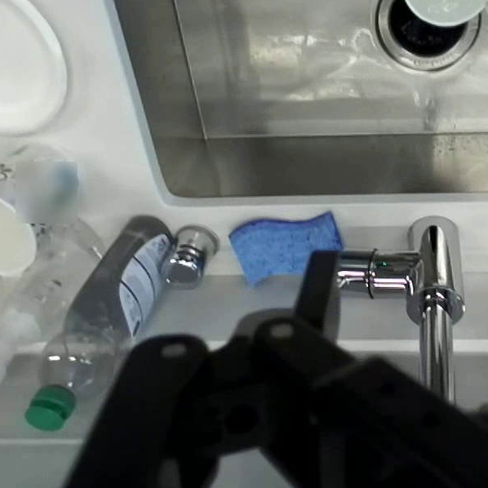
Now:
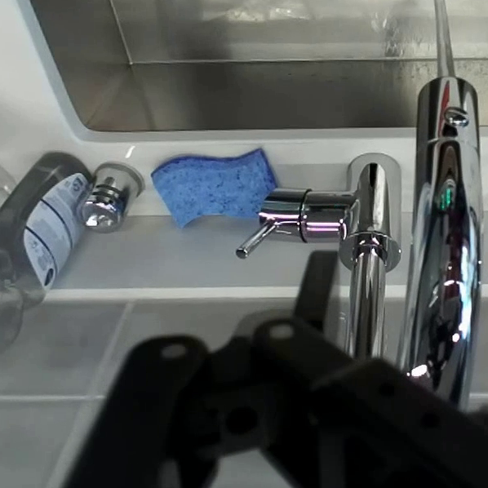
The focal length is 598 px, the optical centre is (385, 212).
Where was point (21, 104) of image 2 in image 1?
[118, 172]
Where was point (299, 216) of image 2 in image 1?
[368, 273]
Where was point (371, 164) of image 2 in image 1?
[431, 226]
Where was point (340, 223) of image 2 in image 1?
[406, 279]
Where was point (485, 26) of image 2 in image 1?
out of view
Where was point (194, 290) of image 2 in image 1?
hidden
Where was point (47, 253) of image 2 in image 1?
[137, 306]
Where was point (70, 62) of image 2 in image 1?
[161, 135]
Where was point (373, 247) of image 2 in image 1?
[438, 301]
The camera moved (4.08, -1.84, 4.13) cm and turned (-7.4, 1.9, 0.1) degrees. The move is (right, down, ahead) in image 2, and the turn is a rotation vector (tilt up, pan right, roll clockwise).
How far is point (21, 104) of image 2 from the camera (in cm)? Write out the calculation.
In image 1: (118, 172)
Lens distortion: small
Corrected for the turn = (118, 172) rotated by (7.4, -1.9, -0.1) degrees = (89, 93)
Parallax in x = 89 − 21 = 68 px
Pixels from centre = 89 − 385 = -296 px
Depth = (focal length × move right − pixels from centre × move ahead) / parallax = (598 × 4.08 − (-296) × 4.13) / 68 = (2439.84 − (-1222.48)) / 68 = 3662.32 / 68 = 53.9 cm
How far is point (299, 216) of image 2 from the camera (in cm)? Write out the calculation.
In image 1: (368, 273)
Lens distortion: small
Corrected for the turn = (368, 273) rotated by (7.4, -1.9, -0.1) degrees = (348, 196)
Parallax in x = 348 − 299 = 49 px
Pixels from centre = 348 − 385 = -37 px
Depth = (focal length × move right − pixels from centre × move ahead) / parallax = (598 × 4.08 − (-37) × 4.13) / 49 = (2439.84 − (-152.81)) / 49 = 2592.65 / 49 = 52.9 cm
